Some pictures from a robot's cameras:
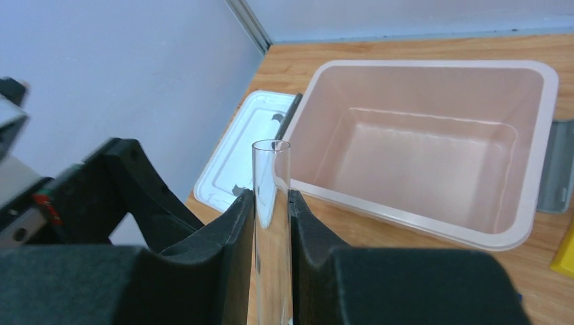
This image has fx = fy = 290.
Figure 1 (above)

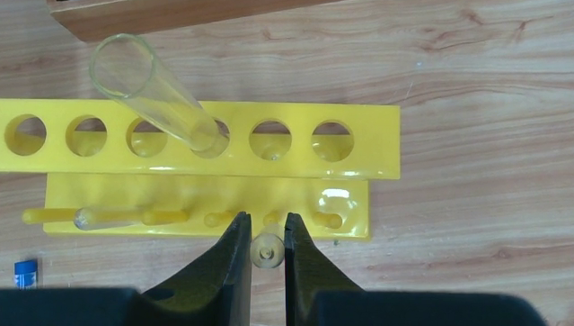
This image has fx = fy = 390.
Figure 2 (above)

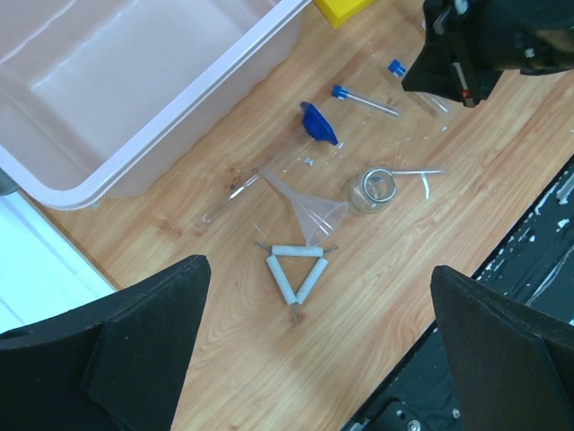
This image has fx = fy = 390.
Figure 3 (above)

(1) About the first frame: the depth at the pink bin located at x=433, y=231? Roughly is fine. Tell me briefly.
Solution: Estimated at 28 cm.
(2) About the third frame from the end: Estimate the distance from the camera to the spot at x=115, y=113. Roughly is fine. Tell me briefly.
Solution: Roughly 56 cm.
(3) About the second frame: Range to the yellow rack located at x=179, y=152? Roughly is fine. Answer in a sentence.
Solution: The camera is 20 cm from the yellow rack located at x=179, y=152.
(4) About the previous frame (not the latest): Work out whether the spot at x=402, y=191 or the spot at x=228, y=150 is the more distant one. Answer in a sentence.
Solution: I think the spot at x=402, y=191.
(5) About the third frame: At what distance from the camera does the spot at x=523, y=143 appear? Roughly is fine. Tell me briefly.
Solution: Close to 44 cm.
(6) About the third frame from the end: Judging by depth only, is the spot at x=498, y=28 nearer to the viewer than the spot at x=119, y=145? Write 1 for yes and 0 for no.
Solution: 0
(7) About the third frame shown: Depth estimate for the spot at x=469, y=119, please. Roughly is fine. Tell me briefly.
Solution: About 44 cm.
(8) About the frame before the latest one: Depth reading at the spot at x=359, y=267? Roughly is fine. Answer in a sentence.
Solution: It's 28 cm away.
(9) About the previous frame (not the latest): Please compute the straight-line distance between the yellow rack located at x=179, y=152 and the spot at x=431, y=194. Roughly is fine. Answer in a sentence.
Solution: That's roughly 19 cm.
